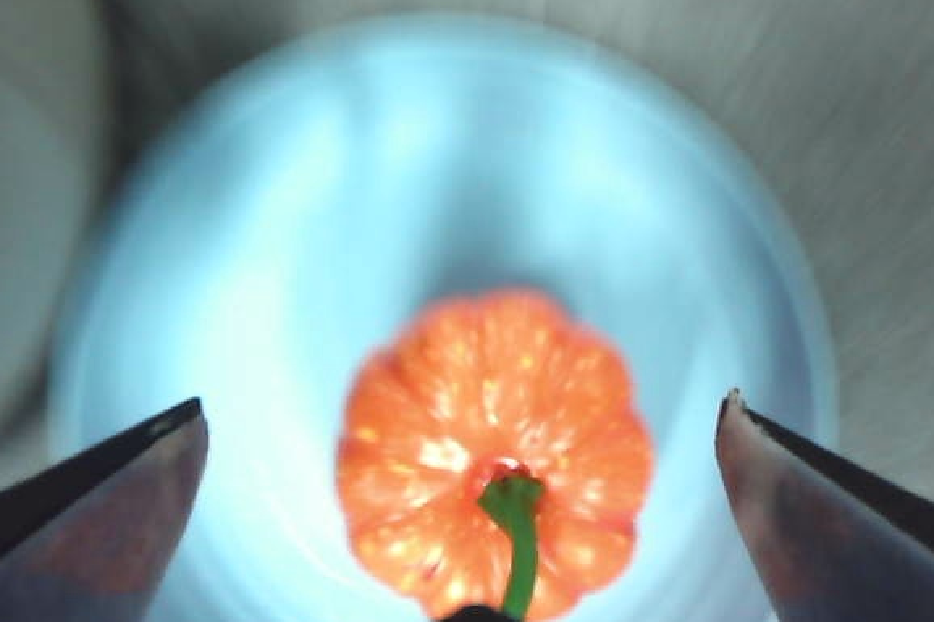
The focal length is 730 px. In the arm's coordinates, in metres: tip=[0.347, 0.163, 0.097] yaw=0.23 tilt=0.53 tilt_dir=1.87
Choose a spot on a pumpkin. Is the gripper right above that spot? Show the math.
Pumpkin: at (493, 449)
Where the gripper would land: (467, 413)
Offset right in the image ≈ 0.005 m
Offset up in the image ≈ -0.008 m
Image right, in the arm's axes = (cos(yaw), sin(yaw)) = (cos(0.23), sin(0.23)) = (0.974, 0.228)
Image up, in the arm's axes = (-sin(yaw), cos(yaw)) = (-0.228, 0.974)
Move = offset right × image right + offset up × image up = 0.005 × (0.974, 0.228) + (-0.008) × (-0.228, 0.974) = (0.007, -0.007) m
Goal = tip + move = (0.347, 0.163) + (0.007, -0.007) = (0.354, 0.156) m
Distance to move = √(0.007² + (-0.007)²) = 0.010 m
Lined up (within 0.02 m)? 0.010 < 0.02, so yes
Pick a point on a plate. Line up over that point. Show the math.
Plate: at (260, 215)
Where the gripper would land: (467, 413)
Offset right in the image ≈ -0.063 m
Offset up in the image ≈ 0.055 m
Image right, in the arm's axes = (cos(yaw), sin(yaw)) = (cos(0.23), sin(0.23)) = (0.974, 0.228)
Image up, in the arm's axes = (-sin(yaw), cos(yaw)) = (-0.228, 0.974)
Move = offset right × image right + offset up × image up = -0.063 × (0.974, 0.228) + 0.055 × (-0.228, 0.974) = (-0.074, 0.039) m
Goal = tip + move = (0.347, 0.163) + (-0.074, 0.039) = (0.273, 0.202) m
Distance to move = √((-0.074)² + 0.039²) = 0.084 m
Lined up already (within 0.02 m)? 0.084 ≥ 0.02, so no
